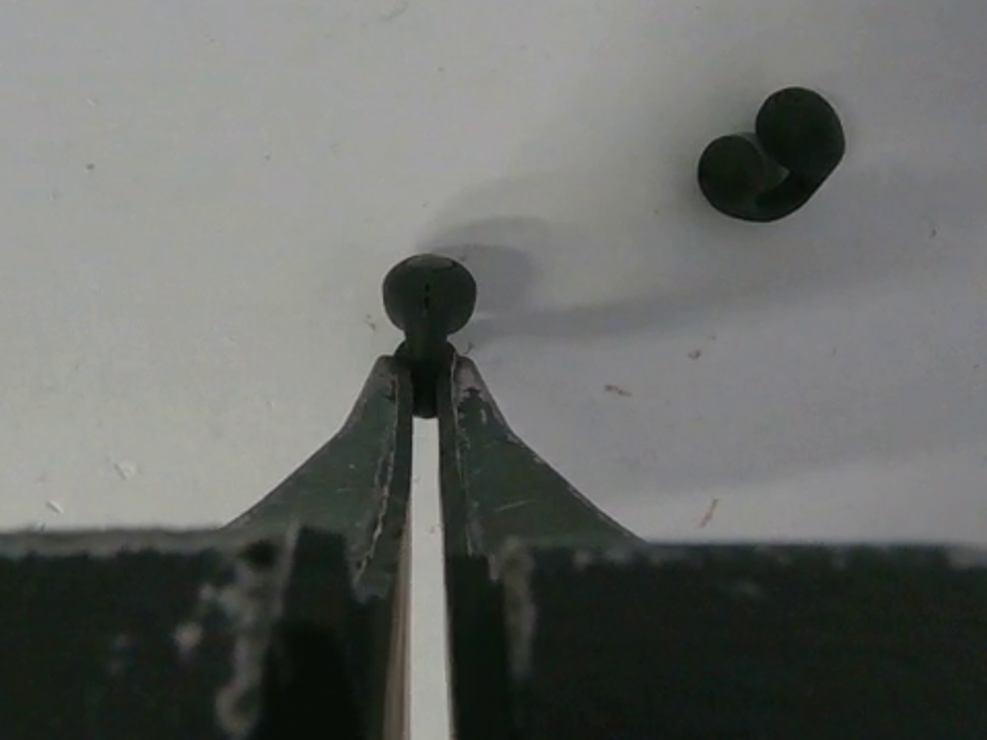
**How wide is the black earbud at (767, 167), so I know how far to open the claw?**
1.6 cm

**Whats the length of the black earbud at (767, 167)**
2.6 cm

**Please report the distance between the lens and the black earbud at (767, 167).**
16.2 cm

